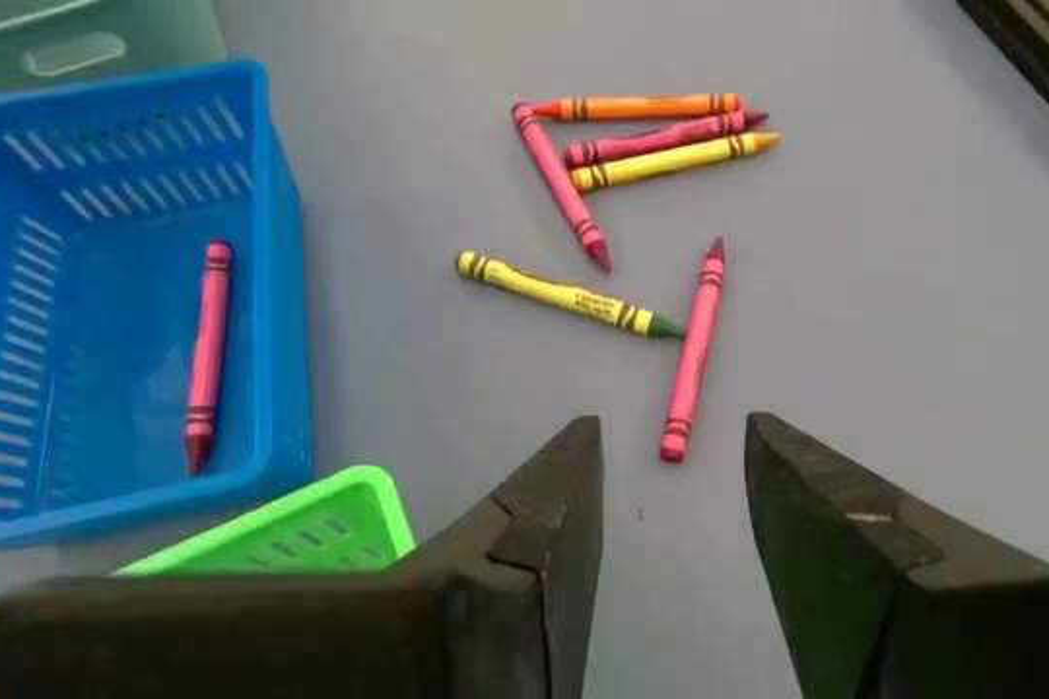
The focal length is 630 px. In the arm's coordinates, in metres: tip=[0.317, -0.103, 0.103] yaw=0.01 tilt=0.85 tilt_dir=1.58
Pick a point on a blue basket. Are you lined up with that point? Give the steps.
Blue basket: pixel (109, 292)
Spot straight below the gripper: (646, 560)
Gap right in the image ≈ -0.203 m
Gap up in the image ≈ 0.097 m
Image right, in the arm's axes = (cos(yaw), sin(yaw)) = (cos(0.01), sin(0.01)) = (1.000, 0.010)
Image up, in the arm's axes = (-sin(yaw), cos(yaw)) = (-0.010, 1.000)
Move = gap right * image right + gap up * image up = -0.203 * (1.000, 0.010) + 0.097 * (-0.010, 1.000) = (-0.204, 0.095) m
New position = tip + move = (0.317, -0.103) + (-0.204, 0.095) = (0.113, -0.008) m
Length of the move = sqrt((-0.204)^2 + 0.095^2) = 0.225 m
Lined up (within 0.02 m)? 0.225 >= 0.02, so no
